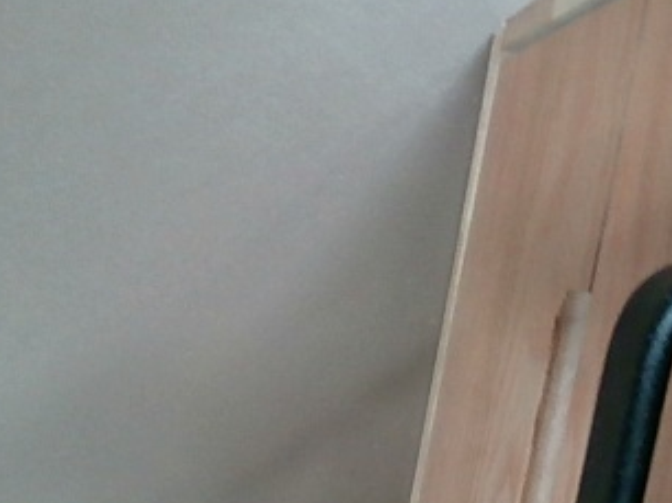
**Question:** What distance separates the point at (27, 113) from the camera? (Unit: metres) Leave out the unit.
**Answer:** 0.360

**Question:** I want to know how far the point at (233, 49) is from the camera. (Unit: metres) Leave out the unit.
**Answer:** 0.366

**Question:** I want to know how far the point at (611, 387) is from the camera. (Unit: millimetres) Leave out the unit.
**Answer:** 136

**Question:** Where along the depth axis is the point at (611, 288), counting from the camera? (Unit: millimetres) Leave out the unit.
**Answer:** 216

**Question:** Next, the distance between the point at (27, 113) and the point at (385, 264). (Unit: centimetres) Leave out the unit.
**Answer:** 16.0

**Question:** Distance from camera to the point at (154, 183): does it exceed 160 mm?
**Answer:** yes

